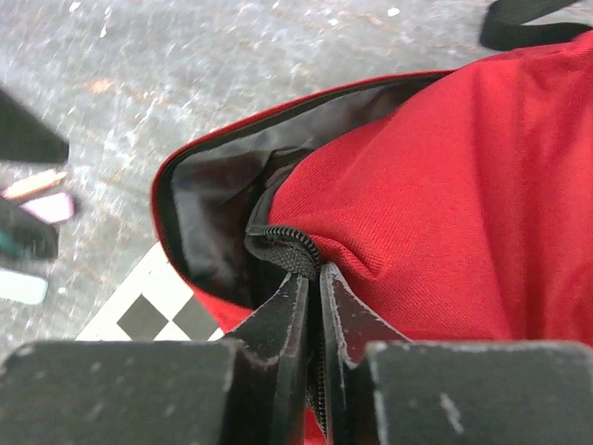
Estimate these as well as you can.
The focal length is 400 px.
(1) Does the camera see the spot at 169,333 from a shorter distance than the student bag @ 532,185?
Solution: No
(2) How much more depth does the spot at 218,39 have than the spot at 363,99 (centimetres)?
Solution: Just about 15.1 cm.
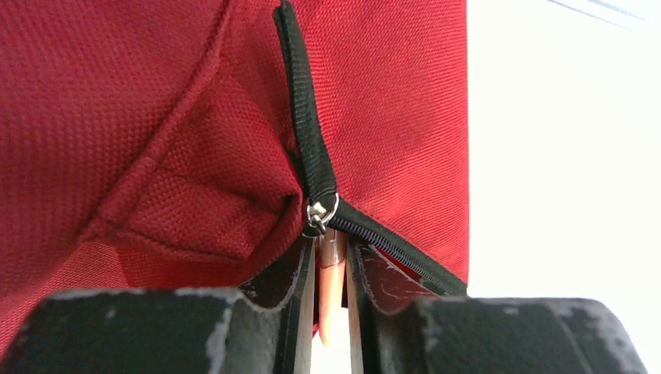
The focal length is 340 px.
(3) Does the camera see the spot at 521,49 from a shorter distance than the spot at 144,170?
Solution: No
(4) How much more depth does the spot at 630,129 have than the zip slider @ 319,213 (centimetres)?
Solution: Just about 42.2 cm.
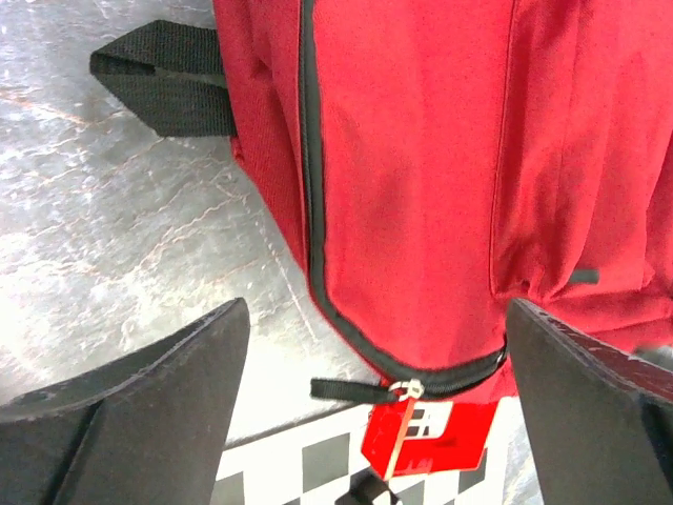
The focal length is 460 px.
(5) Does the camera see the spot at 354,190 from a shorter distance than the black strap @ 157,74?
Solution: Yes
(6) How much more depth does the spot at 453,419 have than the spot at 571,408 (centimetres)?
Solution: Just about 26.8 cm.
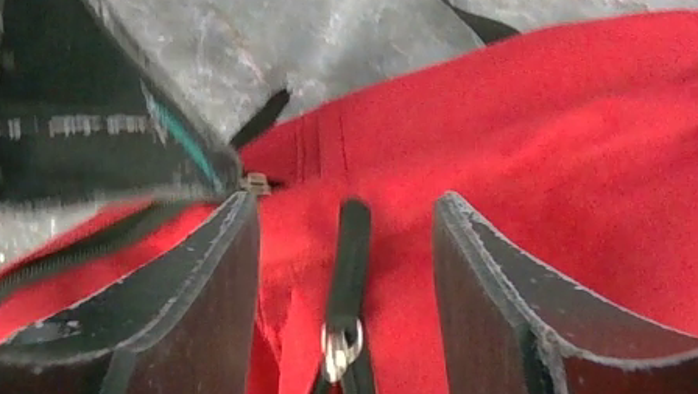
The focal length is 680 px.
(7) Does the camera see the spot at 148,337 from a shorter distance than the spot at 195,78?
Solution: Yes
